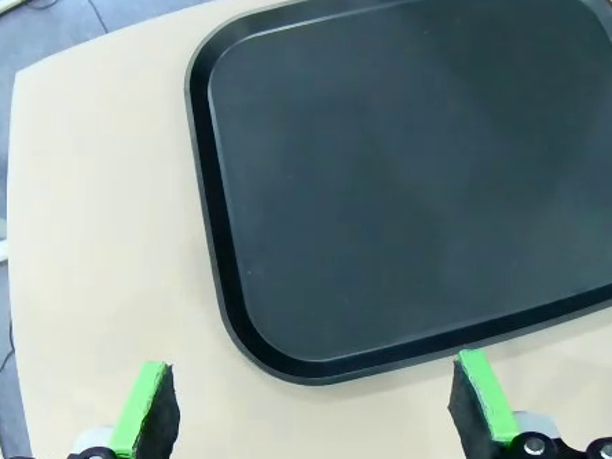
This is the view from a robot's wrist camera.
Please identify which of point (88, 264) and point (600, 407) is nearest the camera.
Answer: point (600, 407)
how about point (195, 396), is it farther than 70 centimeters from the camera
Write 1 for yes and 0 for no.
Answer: 0
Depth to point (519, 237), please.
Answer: 30.0 centimeters
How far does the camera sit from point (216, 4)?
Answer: 36.7 centimeters
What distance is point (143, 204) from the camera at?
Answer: 33.2 centimeters
